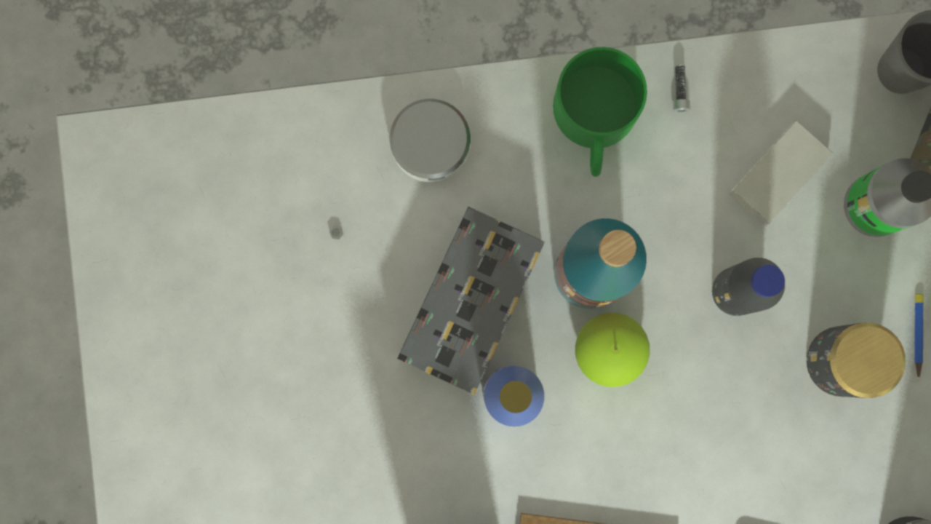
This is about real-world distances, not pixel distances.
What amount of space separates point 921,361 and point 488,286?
46.4 cm

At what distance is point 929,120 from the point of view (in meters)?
1.50

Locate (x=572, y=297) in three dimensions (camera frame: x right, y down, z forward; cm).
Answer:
(10.8, 3.6, 143.7)

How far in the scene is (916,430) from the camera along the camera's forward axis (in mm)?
1494

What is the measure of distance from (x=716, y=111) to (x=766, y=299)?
253mm

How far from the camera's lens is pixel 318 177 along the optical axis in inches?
59.85

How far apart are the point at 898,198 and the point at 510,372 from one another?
0.41 m

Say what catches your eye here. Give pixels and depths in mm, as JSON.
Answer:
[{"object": "mug", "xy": [599, 100], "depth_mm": 1521}, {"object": "cup", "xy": [913, 54], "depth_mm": 1522}]

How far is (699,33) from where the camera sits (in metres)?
2.31

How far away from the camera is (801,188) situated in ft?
4.89

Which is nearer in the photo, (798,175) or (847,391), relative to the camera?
(847,391)

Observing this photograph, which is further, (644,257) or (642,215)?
(642,215)

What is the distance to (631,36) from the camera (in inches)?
91.02

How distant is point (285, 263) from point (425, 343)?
0.605 ft

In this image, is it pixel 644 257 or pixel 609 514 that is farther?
pixel 609 514

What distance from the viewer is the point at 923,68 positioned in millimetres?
1521

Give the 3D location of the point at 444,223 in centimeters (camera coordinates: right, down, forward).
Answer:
(-2.3, -4.1, 151.5)

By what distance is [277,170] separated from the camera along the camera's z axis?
1.52 metres
